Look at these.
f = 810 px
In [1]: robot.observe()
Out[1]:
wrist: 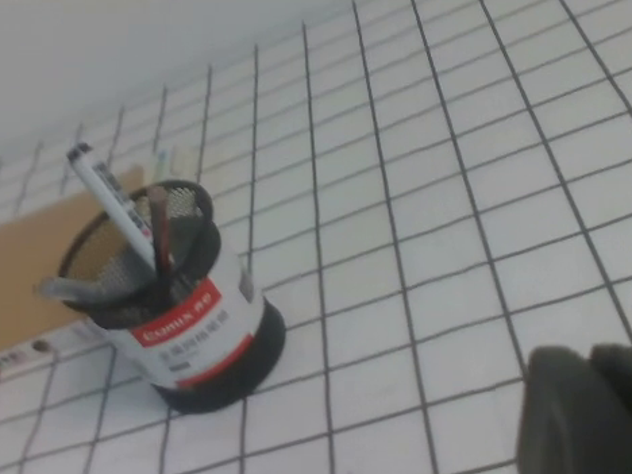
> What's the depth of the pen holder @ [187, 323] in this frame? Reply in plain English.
The pen holder @ [187, 323] is at a depth of 395 millimeters.
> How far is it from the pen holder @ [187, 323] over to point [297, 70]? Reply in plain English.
The pen holder @ [187, 323] and point [297, 70] sit about 341 millimeters from each other.
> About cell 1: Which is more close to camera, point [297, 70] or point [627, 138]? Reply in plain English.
Out of point [297, 70] and point [627, 138], closest to the camera is point [627, 138].
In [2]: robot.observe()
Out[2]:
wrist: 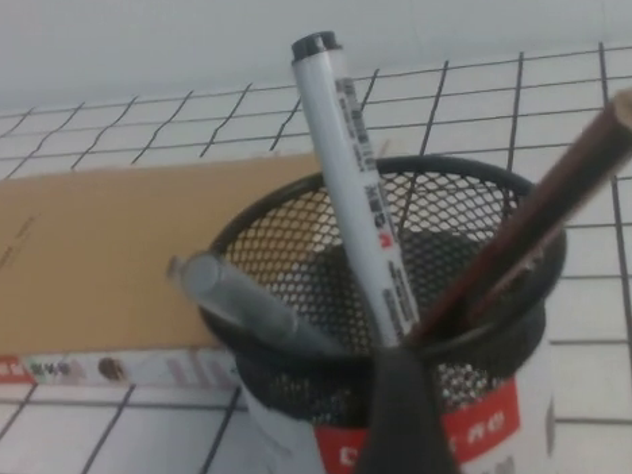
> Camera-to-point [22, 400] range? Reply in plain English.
From the lens, point [22, 400] is about 346 millimeters away.
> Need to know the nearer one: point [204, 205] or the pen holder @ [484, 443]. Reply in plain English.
In the depth comparison of point [204, 205] and the pen holder @ [484, 443], the closer one is the pen holder @ [484, 443].
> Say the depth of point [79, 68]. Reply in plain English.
Seen from the camera, point [79, 68] lies at a depth of 638 millimeters.
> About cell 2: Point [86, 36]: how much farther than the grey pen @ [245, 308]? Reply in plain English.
Relative to the grey pen @ [245, 308], point [86, 36] is further back by 448 millimeters.
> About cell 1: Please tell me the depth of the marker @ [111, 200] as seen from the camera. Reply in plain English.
The marker @ [111, 200] sits 423 millimeters from the camera.
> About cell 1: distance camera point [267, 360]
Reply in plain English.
By my estimate, point [267, 360] is 435 millimeters from the camera.
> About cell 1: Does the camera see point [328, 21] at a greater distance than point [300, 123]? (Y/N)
Y
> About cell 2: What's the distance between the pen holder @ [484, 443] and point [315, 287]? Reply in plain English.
Going straight from the pen holder @ [484, 443] to point [315, 287] covers 74 millimeters.
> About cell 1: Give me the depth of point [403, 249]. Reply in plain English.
The distance between the lens and point [403, 249] is 467 millimeters.
